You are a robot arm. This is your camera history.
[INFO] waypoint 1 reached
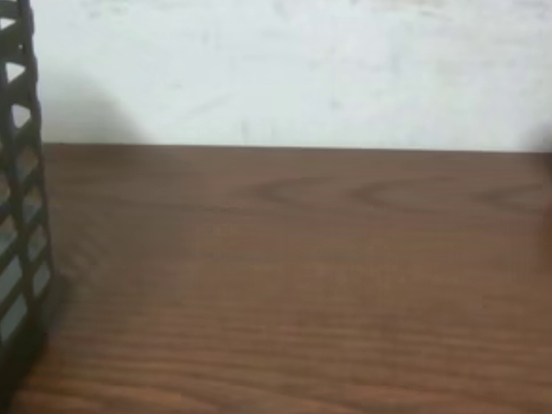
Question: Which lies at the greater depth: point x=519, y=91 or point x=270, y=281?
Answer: point x=519, y=91

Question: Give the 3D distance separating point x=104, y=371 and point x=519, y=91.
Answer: 442 mm

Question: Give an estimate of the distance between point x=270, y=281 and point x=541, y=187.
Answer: 206 mm

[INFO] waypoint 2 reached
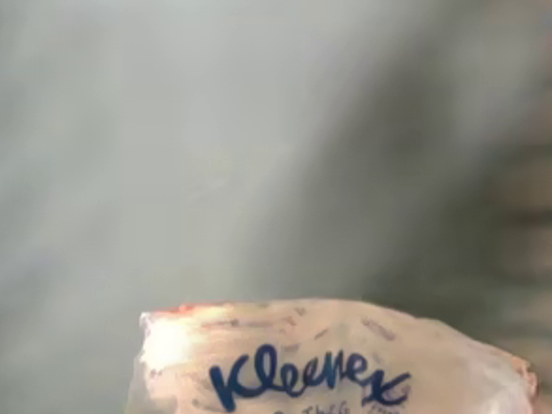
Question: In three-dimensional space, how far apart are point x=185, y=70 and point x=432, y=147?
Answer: 142 mm

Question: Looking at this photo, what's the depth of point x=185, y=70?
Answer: 306 mm

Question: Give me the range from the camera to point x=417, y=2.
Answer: 327 mm

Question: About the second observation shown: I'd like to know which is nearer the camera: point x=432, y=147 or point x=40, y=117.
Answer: point x=40, y=117

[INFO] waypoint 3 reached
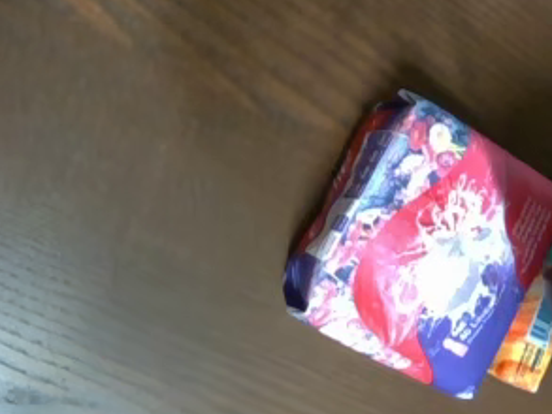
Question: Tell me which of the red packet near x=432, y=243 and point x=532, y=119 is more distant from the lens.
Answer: point x=532, y=119

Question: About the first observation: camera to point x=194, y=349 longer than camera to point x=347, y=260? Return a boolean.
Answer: false

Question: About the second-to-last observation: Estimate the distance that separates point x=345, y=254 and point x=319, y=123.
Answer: 73 mm

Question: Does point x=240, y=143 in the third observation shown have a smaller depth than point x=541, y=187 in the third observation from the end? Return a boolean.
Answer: true

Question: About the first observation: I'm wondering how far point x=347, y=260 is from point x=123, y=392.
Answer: 146 mm

